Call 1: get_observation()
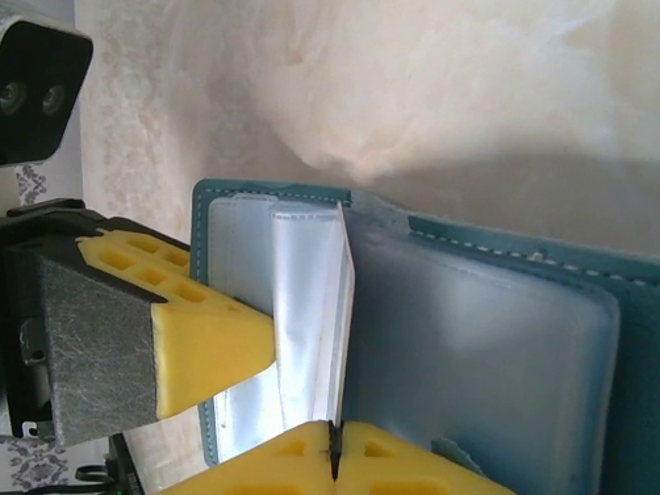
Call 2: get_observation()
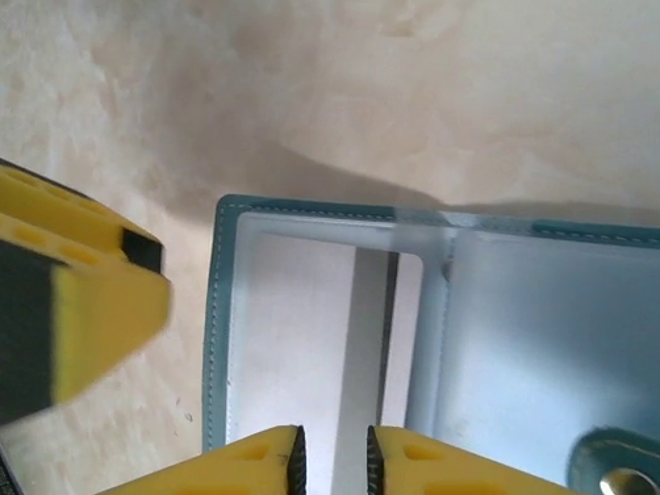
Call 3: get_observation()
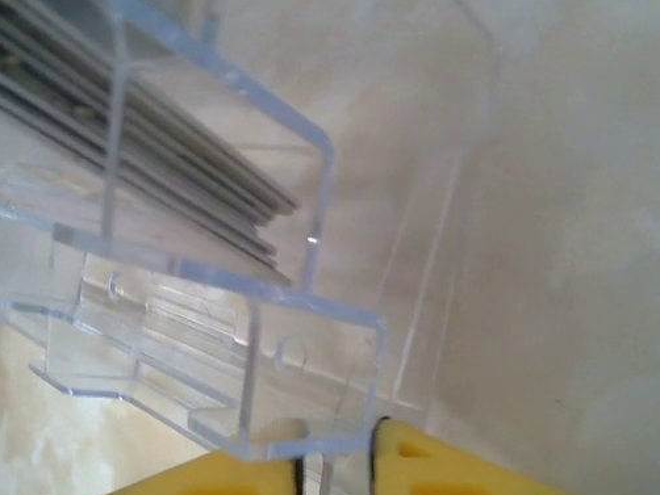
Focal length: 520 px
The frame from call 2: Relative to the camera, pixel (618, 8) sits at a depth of 11.4cm.
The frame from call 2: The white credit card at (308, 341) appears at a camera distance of 15.2cm.
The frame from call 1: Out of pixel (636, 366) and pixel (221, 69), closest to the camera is pixel (636, 366).
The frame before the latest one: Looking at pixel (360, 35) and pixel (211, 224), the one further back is pixel (211, 224).
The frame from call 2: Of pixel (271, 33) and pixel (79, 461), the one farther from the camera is pixel (79, 461).
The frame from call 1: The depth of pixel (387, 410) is 11.3cm.
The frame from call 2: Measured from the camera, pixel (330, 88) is 17.1cm away.
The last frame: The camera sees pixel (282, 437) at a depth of 8.1cm.
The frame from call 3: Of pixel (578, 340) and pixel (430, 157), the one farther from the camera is pixel (430, 157).
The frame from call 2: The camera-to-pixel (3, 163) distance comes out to 17.4cm.
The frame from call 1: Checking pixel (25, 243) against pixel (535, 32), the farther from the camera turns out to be pixel (25, 243).
